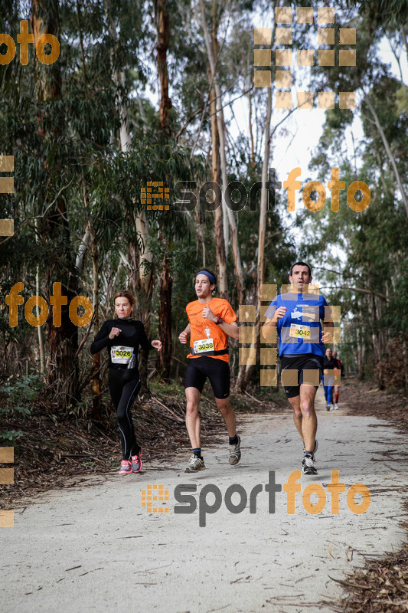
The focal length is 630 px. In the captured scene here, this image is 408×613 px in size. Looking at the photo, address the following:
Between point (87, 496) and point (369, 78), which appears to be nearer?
point (87, 496)

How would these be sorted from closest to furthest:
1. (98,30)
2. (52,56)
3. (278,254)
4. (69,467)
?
(69,467)
(52,56)
(98,30)
(278,254)

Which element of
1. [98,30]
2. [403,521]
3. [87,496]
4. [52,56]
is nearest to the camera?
[403,521]

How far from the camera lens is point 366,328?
31.9 meters

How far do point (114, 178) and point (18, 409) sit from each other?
359 centimetres

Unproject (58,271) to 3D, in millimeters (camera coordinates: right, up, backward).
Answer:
(-1994, 477, -8625)

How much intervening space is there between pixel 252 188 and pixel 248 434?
1246 cm

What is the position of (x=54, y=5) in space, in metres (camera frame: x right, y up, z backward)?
(-2.25, 4.52, -9.47)

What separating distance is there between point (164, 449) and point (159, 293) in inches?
301

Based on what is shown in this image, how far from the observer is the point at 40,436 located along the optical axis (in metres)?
7.09

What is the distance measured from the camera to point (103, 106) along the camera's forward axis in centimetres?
1004

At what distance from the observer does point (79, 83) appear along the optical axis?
1082cm

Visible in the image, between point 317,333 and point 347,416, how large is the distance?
8.54m

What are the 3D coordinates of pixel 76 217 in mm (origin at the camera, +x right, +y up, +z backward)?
(-2048, 1437, -10141)

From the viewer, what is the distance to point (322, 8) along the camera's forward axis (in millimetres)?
17250

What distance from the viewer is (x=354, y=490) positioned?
4.93 m

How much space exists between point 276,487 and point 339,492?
1.72ft

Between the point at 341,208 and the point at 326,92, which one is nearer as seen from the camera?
the point at 326,92

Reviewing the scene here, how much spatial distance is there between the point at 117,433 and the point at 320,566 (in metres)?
5.47

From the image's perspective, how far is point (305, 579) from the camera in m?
3.02

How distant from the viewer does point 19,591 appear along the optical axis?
2947 mm

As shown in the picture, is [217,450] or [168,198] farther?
[168,198]

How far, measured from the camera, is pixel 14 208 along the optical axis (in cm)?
806
